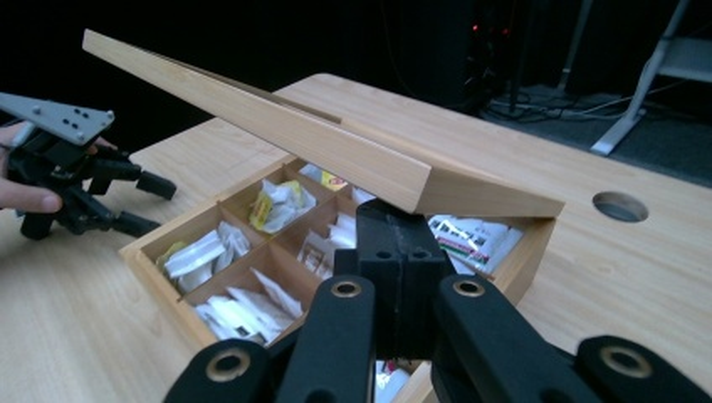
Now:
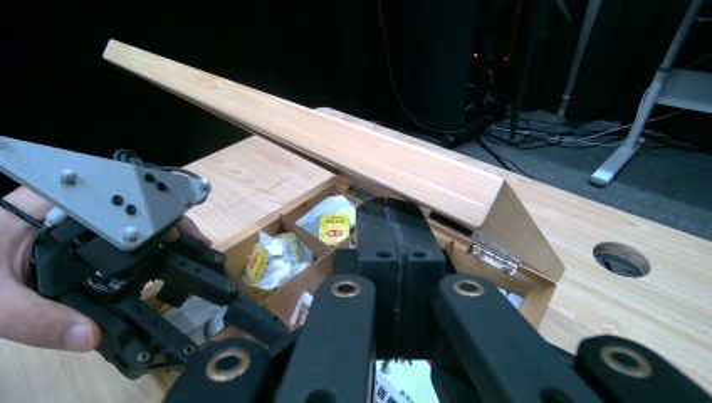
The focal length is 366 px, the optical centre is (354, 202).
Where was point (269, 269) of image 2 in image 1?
[273, 214]
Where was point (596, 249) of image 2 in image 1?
[596, 199]
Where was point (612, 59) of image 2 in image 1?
[613, 30]
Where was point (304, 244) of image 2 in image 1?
[307, 191]
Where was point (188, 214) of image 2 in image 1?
[189, 174]
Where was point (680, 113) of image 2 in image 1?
[682, 84]
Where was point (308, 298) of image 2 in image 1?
[313, 237]
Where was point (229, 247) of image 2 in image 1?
[233, 194]
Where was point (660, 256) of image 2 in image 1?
[659, 203]
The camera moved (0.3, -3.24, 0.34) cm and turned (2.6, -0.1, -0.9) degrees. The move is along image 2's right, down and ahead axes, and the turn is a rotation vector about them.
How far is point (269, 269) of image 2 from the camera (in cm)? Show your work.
Same point in image 1: (273, 214)
Lens distortion: small
With the camera's turn undone = (273, 214) rotated by (-2.6, 0.1, 0.9) degrees = (273, 229)
Disparity in y = 229 - 269 = -40 px
Pixels from centre = 229 - 202 = 27 px
Depth = (focal length × move down - pixels from centre × move ahead) / disparity = (366 × (-3.24) - 27 × 0.34) / (-40) = (-1185.84 - 9.18) / (-40) = -1195.02 / (-40) = 29.9 cm
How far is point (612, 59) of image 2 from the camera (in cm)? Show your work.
Same point in image 1: (613, 30)
Lens distortion: small
With the camera's turn undone = (613, 30) rotated by (-2.6, 0.1, 0.9) degrees = (611, 54)
Disparity in y = 54 - 59 = -5 px, too small to triangulate
Depth ≈ 175.7 cm
